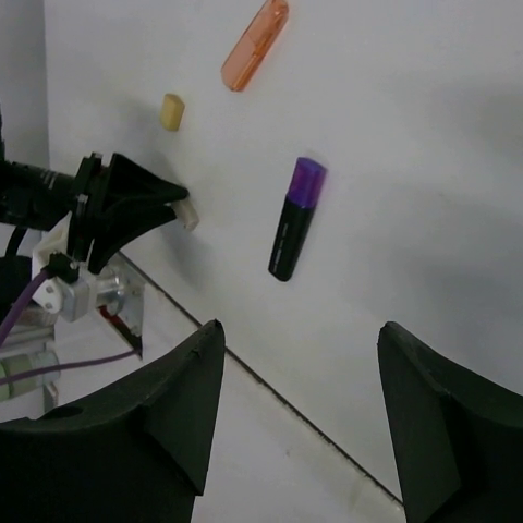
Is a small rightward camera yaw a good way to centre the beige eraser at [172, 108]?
no
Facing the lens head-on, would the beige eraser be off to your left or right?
right
